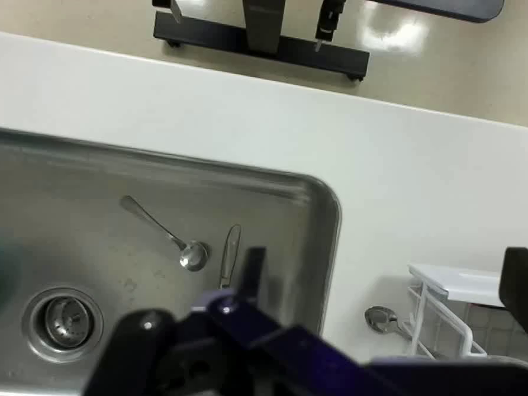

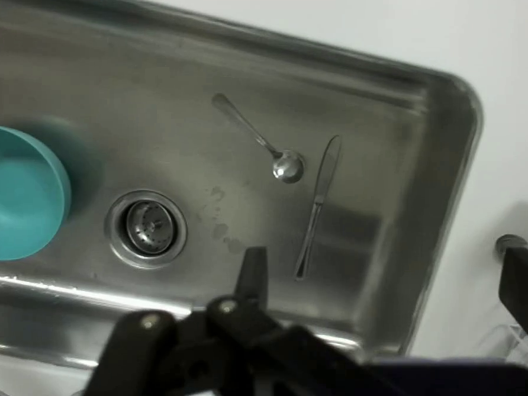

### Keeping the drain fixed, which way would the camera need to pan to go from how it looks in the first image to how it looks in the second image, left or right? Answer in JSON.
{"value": "left"}

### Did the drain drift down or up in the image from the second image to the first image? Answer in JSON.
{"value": "down"}

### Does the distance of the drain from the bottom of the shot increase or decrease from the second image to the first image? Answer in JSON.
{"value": "decrease"}

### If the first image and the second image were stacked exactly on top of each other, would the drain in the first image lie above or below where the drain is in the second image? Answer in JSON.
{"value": "below"}

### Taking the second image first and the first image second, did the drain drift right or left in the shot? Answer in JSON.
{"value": "left"}

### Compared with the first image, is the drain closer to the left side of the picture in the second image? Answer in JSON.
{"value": "no"}

